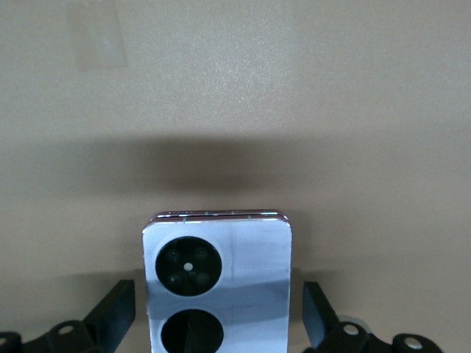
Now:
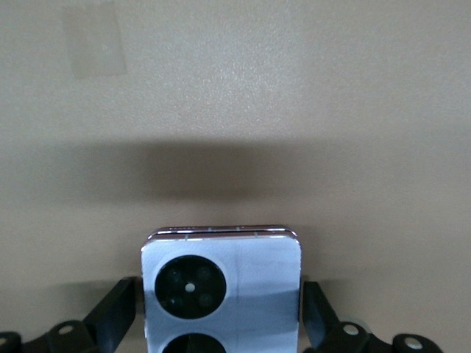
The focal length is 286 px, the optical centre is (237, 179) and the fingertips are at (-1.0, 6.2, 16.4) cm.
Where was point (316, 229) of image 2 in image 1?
[307, 214]
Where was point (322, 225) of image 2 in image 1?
[313, 210]
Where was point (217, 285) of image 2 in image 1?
[213, 265]
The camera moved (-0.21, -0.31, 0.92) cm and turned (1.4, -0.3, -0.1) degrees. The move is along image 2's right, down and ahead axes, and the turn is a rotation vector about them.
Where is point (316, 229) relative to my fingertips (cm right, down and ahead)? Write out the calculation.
In image 1: (307, 214)
Lens distortion: small
With the camera's turn undone = (307, 214) rotated by (-1.4, 0.3, 0.1) degrees = (309, 221)
Shift in y = 221 − 229 = -8 px, too small to triangulate
Depth ≈ 14.6 cm
Right of the camera = (x − centre x) × depth ÷ focal length = (316 − 237) × 14.6 ÷ 286 = 4.0 cm
Down from the camera = (y − centre y) × depth ÷ focal length = (229 − 179) × 14.6 ÷ 286 = 2.6 cm
Offset = (right, down, depth) − fingertips = (4.0, 2.6, 14.6) − (-1.0, 6.2, 16.4) = (5.0, -3.6, -1.8) cm
Between the fingers? no
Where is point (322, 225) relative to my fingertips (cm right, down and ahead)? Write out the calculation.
In image 1: (313, 210)
Lens distortion: small
With the camera's turn undone = (313, 210) rotated by (-1.4, 0.3, 0.1) degrees = (315, 217)
Shift in y = 217 − 225 = -8 px, too small to triangulate
Depth ≈ 14.5 cm
Right of the camera = (x − centre x) × depth ÷ focal length = (322 − 237) × 14.5 ÷ 286 = 4.3 cm
Down from the camera = (y − centre y) × depth ÷ focal length = (225 − 179) × 14.5 ÷ 286 = 2.3 cm
Offset = (right, down, depth) − fingertips = (4.3, 2.3, 14.5) − (-1.0, 6.2, 16.4) = (5.3, -3.9, -1.9) cm
Between the fingers? no
